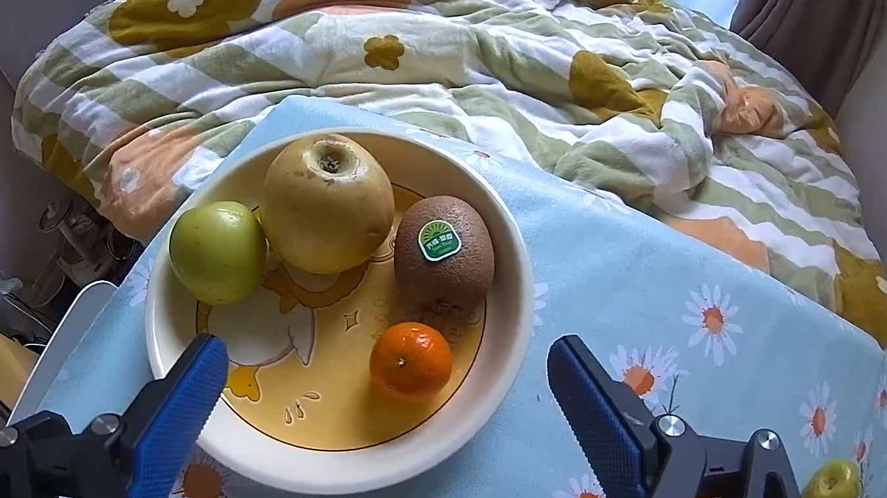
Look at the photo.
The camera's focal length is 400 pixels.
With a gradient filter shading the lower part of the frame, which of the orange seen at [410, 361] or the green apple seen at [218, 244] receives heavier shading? The orange.
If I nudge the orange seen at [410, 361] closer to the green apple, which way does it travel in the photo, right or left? Left.
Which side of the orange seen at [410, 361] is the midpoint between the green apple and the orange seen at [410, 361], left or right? Left.
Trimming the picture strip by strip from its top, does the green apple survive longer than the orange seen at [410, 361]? No.
